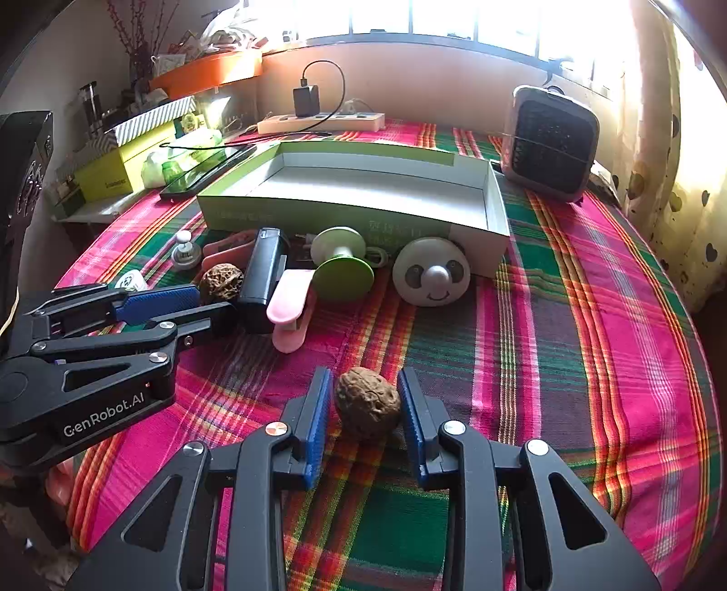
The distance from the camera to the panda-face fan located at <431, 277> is 0.147 meters.
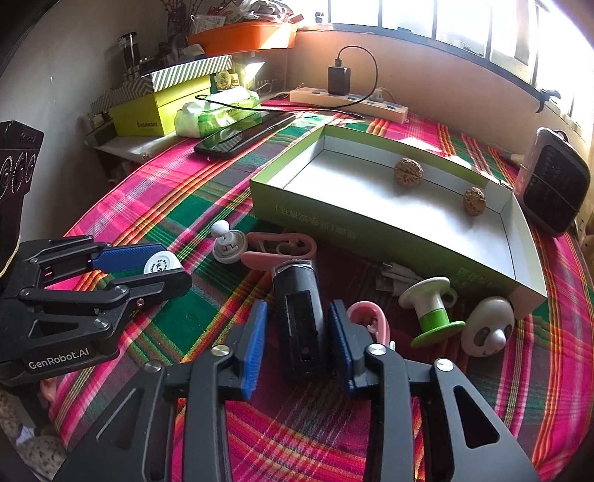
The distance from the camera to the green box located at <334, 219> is 0.142 meters.
